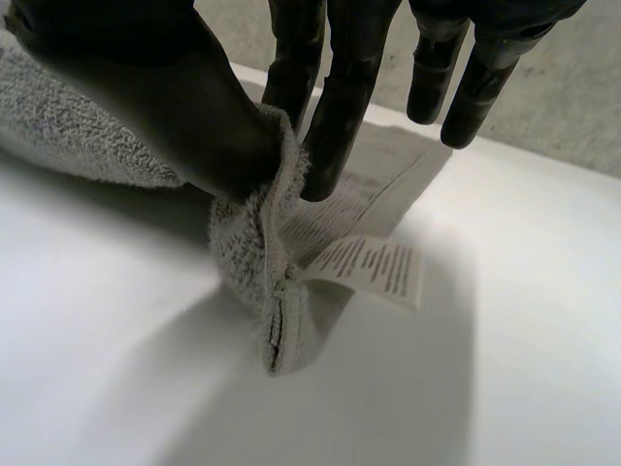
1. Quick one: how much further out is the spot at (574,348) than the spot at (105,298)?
2.9 centimetres.
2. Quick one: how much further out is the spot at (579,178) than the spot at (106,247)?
30.5 centimetres.
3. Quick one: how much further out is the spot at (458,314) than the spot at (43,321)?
4.5 centimetres.
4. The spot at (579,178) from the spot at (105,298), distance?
54.9 centimetres.
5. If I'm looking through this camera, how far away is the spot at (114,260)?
17.2 centimetres.
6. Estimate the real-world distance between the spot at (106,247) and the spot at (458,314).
17.1 centimetres.
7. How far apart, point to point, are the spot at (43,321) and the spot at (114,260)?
3.9 centimetres.
